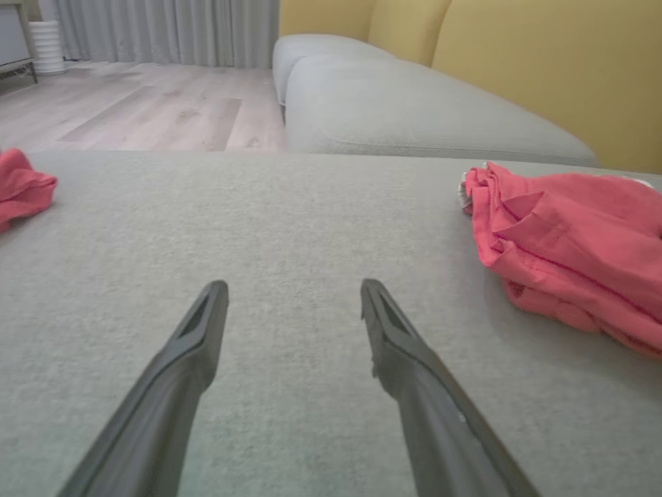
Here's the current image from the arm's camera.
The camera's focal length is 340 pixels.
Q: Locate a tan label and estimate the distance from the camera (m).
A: There isn't a tan label in this view.
